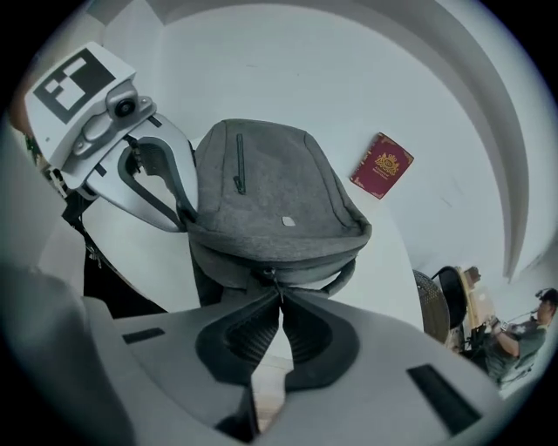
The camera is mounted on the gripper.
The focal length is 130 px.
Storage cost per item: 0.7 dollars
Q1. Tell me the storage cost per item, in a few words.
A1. 0.7 dollars

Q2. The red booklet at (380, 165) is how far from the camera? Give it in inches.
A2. 16.1 inches

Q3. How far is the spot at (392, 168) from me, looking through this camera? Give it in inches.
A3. 15.4 inches

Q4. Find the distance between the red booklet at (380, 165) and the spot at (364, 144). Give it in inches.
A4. 4.2 inches

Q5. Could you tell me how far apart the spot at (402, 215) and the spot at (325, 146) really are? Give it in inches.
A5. 21.9 inches

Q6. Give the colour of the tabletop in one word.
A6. White

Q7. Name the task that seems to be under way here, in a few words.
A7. Handling a backpack, perhaps to pack a passport

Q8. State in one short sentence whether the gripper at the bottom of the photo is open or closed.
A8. The gripper looks nearly closed, with its fingertips together.

